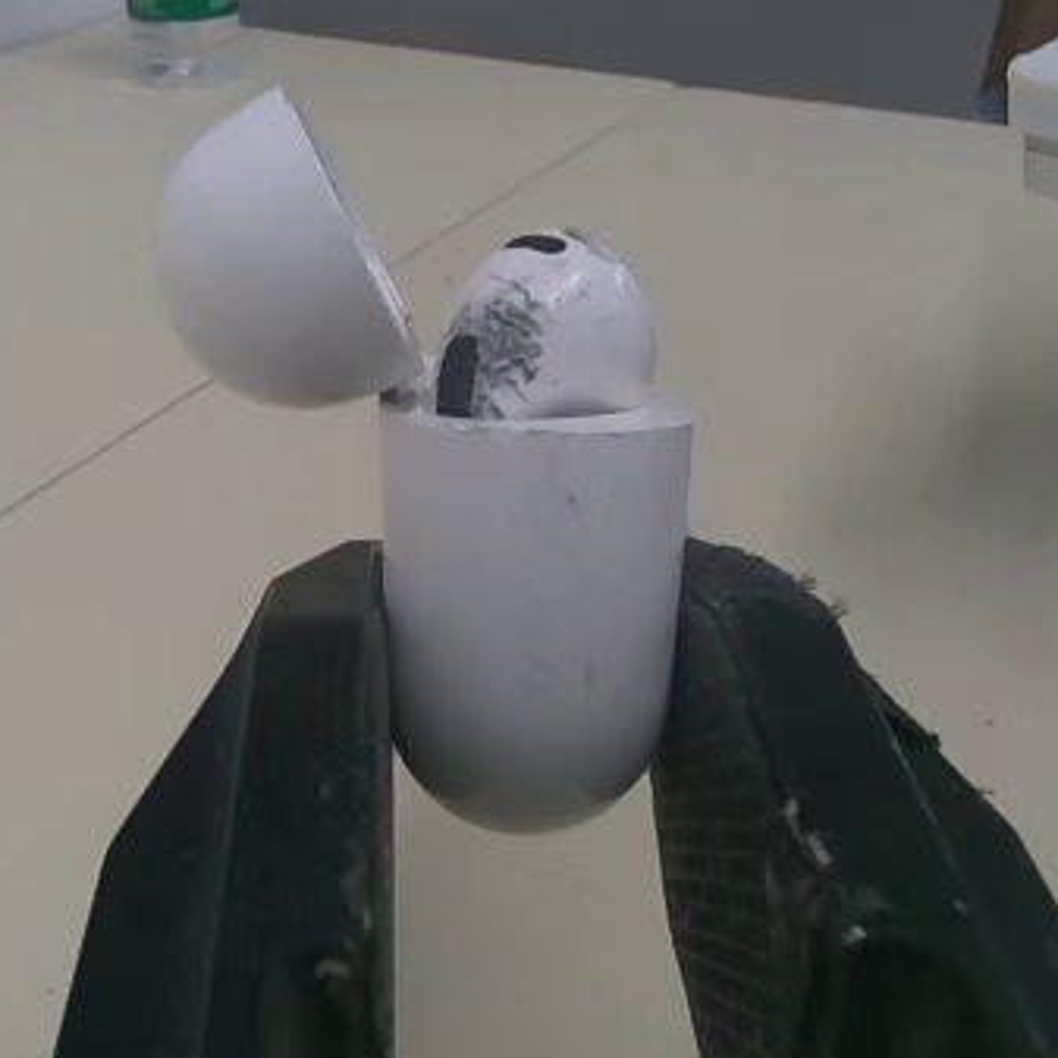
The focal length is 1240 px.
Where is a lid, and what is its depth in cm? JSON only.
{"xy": [277, 290], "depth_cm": 7.7}
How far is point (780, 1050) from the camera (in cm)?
6.4
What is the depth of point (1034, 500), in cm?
31.0
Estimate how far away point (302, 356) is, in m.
0.08
